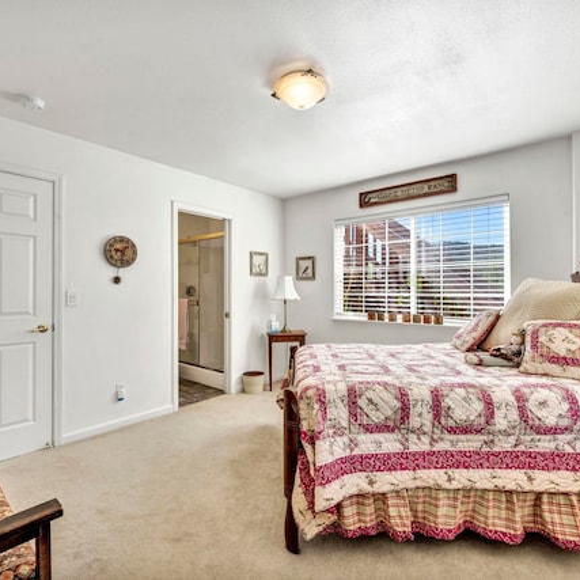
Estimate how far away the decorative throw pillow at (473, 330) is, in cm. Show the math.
Edges: (496, 309), (458, 350)
Actual size ~ 38.7 cm
Size in the image = sqrt((496 - 458)**2 + (350 - 309)**2) = 56 px
Focal length ~ 360 px
Distance = focal length * actual size / size in the image = 360 * 38.7 / 56 = 248.8 cm
